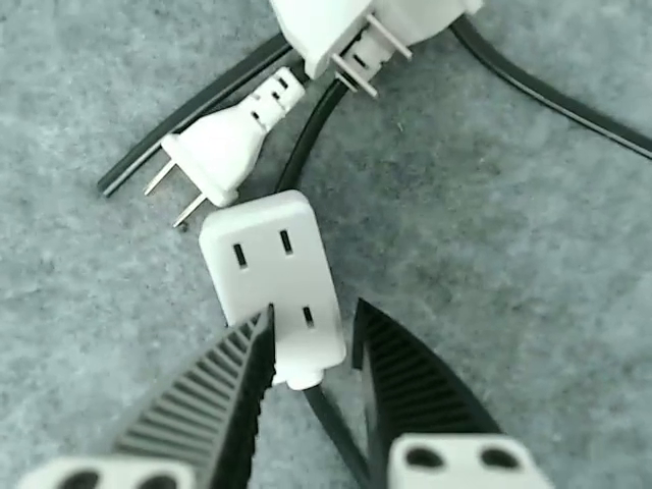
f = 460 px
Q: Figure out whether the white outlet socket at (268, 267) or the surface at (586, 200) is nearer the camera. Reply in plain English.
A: Pretty sure it's the white outlet socket at (268, 267).
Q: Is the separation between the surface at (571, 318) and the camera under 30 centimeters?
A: yes
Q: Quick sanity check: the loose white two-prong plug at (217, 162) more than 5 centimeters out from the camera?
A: yes
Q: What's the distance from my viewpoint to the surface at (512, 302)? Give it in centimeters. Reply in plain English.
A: I'd estimate 14.0 centimeters.
